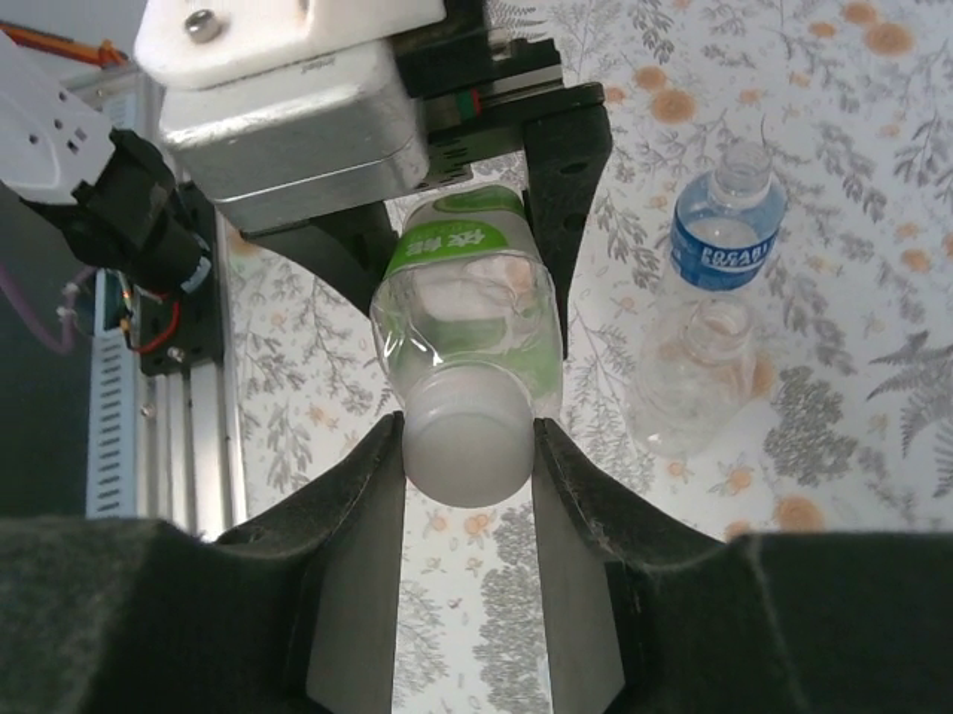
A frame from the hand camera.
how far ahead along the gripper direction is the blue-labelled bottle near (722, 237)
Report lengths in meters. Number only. 0.187
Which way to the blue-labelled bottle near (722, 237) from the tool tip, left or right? right
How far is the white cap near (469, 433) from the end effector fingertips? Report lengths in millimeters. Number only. 10
